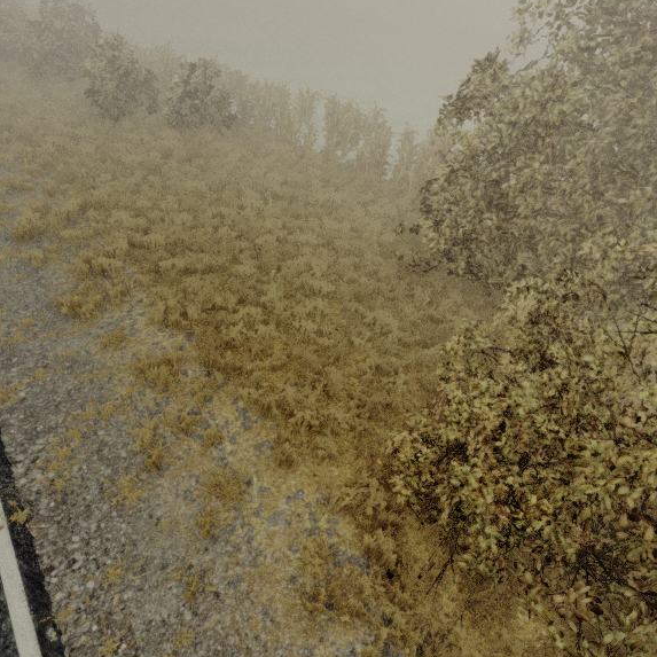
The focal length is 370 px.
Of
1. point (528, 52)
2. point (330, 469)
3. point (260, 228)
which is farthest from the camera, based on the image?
point (528, 52)

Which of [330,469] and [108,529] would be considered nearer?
[108,529]

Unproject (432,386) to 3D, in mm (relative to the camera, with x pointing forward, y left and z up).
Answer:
(7492, -2119, -1182)

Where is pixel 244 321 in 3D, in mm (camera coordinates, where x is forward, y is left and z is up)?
(8308, 1897, 161)

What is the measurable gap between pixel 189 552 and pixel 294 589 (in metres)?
1.49

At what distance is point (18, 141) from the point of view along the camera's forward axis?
42.9 ft

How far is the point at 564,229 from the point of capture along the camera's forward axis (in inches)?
286

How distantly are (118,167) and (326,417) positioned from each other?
1158cm

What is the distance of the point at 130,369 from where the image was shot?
6998 mm

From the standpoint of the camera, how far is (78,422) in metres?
6.15

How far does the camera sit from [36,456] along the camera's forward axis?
567 cm

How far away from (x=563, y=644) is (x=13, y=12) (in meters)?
33.7

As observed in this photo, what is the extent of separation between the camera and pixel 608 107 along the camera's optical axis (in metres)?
6.34

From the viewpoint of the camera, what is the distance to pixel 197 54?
30.0 m

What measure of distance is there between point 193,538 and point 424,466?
3.35 m

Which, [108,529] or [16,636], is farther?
[108,529]

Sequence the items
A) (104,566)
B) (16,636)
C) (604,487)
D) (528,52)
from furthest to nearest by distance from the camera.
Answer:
(528,52)
(104,566)
(16,636)
(604,487)

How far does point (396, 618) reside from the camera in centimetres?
464

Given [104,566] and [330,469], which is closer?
[104,566]

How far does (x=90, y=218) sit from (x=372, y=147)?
9883 millimetres

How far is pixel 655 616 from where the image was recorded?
12.7ft
